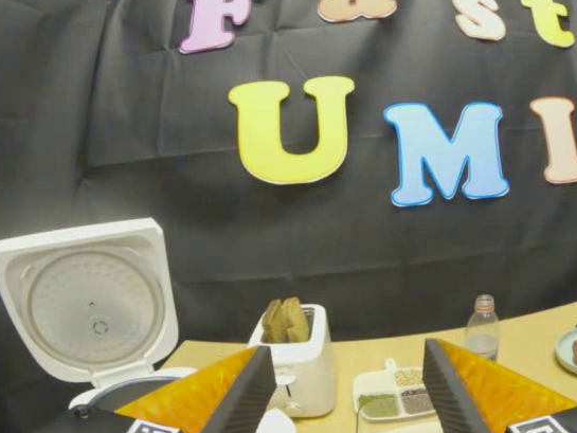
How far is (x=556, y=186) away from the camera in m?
0.77

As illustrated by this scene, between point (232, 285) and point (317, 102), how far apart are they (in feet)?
2.06

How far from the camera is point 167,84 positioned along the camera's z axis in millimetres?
920

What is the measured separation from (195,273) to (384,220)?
56.4cm

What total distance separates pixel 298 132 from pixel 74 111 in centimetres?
73.3

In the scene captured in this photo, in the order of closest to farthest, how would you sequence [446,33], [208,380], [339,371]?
1. [208,380]
2. [339,371]
3. [446,33]

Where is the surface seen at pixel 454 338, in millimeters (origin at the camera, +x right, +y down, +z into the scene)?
(419, 370, 751)

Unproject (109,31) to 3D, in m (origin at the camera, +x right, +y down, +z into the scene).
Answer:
(-0.679, -0.722, 0.912)

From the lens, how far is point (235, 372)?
0.404ft

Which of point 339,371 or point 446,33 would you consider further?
point 446,33

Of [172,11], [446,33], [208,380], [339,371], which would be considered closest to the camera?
[208,380]

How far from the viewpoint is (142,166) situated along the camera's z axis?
3.059 ft

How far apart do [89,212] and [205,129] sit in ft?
1.59

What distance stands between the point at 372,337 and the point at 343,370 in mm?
264

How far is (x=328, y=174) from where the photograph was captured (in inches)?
35.10

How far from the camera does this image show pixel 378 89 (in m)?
0.86

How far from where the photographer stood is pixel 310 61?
0.88 metres

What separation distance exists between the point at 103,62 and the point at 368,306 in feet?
4.07

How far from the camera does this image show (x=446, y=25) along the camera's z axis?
0.79 m

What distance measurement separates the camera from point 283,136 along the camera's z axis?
90.9cm

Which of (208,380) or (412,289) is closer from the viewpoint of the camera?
(208,380)

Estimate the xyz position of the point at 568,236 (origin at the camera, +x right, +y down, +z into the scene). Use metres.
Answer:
(0.840, 0.083, 0.767)
